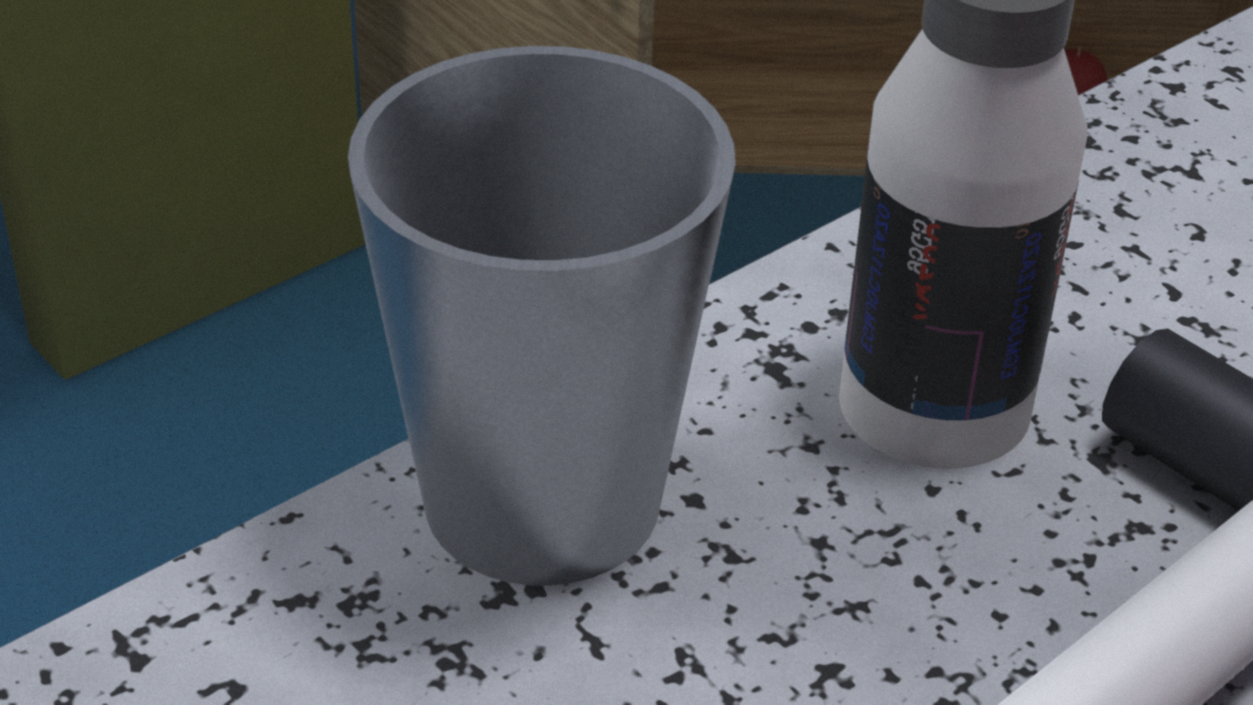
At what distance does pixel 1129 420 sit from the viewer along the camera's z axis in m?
0.490

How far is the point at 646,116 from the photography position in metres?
0.450

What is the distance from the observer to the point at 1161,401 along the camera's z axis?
0.484 m

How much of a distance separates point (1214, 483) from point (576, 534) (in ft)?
0.471

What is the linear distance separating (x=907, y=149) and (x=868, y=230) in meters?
0.028

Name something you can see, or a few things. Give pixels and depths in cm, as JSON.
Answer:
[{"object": "bottle", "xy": [963, 233], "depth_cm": 45.3}]

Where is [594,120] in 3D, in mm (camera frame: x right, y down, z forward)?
(-7, -49, 457)

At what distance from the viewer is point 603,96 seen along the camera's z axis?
0.453m

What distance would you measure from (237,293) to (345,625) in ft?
4.909

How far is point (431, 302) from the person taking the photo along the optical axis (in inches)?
16.13

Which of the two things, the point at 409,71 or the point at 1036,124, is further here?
the point at 409,71

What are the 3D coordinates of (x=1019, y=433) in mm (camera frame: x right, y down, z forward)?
(91, 19, 501)

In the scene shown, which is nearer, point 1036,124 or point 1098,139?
point 1036,124

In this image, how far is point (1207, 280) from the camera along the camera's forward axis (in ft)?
1.811

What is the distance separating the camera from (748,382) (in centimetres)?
51.7

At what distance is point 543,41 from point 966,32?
1.303 m

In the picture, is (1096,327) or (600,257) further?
(1096,327)

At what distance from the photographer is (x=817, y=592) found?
1.529ft
